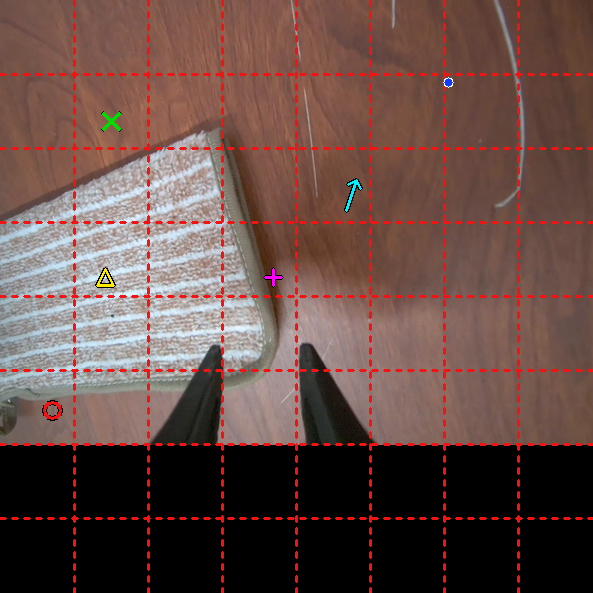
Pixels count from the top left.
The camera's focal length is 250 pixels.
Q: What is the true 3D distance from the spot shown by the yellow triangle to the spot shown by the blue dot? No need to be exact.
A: Around 20 centimetres
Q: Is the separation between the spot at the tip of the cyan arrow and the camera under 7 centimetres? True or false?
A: False
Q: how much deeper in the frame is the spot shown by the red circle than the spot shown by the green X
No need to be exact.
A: Around 4 centimetres
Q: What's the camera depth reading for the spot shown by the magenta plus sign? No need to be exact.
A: Around 13 centimetres
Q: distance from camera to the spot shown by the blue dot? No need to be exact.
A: Around 11 centimetres
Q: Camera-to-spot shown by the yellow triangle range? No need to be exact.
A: Around 14 centimetres
